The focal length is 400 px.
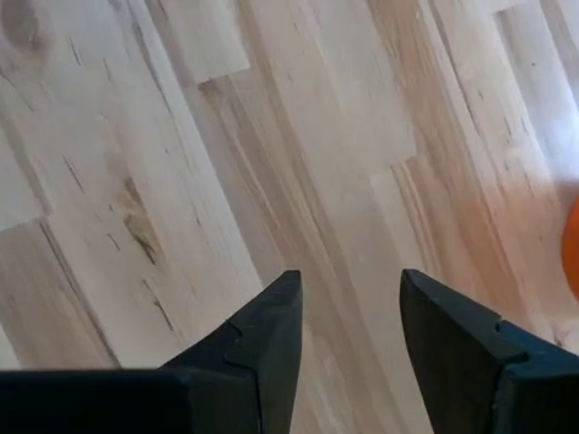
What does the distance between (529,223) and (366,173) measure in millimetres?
129

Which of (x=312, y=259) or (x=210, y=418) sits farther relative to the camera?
(x=312, y=259)

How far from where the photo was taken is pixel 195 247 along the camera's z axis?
237 millimetres

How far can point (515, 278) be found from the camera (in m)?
0.270

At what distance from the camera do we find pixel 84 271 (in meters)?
0.226

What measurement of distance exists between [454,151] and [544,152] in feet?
0.245

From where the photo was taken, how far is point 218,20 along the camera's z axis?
24.3 centimetres

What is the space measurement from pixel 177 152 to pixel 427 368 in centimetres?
19.3

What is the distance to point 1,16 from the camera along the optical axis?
22.5 centimetres

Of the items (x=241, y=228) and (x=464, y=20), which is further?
(x=464, y=20)

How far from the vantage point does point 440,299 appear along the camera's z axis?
0.267ft

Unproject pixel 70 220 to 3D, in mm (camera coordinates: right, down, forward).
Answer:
(-119, 2, 226)

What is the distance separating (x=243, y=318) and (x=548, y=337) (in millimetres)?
287

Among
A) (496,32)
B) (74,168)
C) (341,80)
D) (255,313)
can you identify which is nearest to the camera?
(255,313)

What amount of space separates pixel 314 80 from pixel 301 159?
2.04 inches

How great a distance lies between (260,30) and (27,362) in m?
0.229

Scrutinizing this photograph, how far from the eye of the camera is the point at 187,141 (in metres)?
0.238

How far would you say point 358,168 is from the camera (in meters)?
0.254

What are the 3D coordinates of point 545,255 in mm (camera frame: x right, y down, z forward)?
(187, 28, 275)

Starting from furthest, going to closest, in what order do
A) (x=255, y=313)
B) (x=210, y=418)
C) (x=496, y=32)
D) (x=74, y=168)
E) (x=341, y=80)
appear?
(x=496, y=32), (x=341, y=80), (x=74, y=168), (x=255, y=313), (x=210, y=418)

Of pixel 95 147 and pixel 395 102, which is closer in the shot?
pixel 95 147

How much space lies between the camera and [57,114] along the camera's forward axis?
22.7 centimetres

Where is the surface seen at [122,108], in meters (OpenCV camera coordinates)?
(-0.094, -0.061, 0.233)
